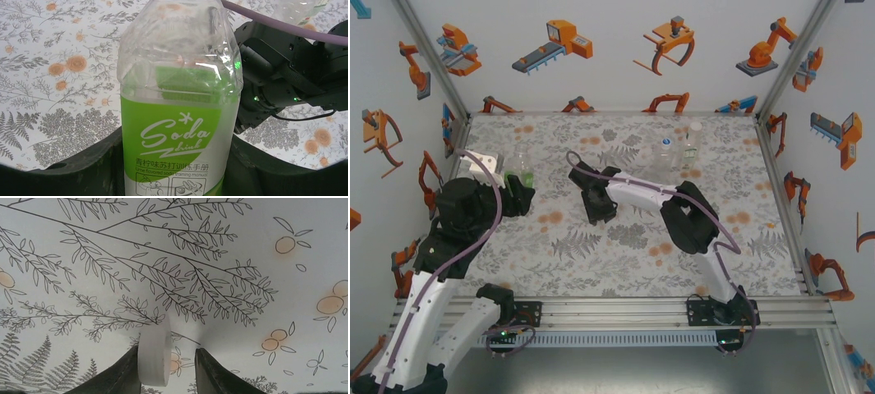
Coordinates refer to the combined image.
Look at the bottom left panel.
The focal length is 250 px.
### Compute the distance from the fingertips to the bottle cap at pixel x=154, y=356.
0.02 metres

